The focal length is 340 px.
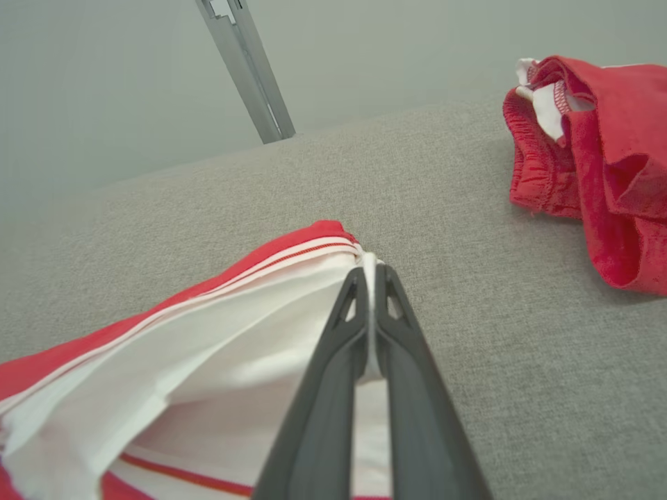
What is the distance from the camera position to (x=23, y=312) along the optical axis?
10.49 inches

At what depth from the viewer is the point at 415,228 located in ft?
0.691

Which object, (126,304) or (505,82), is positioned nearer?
(126,304)

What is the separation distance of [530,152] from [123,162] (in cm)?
81.5

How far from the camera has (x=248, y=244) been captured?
0.799 feet

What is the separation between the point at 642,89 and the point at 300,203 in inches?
8.48

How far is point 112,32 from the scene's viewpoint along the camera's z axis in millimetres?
591

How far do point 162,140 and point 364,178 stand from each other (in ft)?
2.011

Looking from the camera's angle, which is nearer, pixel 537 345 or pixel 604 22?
pixel 537 345

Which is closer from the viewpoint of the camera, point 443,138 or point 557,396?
point 557,396

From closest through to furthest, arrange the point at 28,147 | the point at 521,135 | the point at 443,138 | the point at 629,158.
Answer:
the point at 629,158
the point at 521,135
the point at 443,138
the point at 28,147

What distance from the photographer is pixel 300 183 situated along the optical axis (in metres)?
0.288

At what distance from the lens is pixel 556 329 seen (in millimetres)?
145

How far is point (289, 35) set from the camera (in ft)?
1.932

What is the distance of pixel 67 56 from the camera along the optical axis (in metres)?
0.619

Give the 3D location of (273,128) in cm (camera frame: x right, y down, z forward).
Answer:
(-12.0, -24.5, 70.3)

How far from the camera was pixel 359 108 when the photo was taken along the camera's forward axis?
0.666 m

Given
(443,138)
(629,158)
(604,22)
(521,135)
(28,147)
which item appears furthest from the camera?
(28,147)

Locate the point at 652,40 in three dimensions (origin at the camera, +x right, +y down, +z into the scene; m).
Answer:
(0.548, -0.362, 0.528)

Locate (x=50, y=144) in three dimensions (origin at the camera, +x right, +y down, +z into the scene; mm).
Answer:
(-588, -221, 737)

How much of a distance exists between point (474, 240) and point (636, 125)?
0.090 m

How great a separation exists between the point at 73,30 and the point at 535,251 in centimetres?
78.2

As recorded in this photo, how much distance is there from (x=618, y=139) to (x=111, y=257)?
0.339 meters
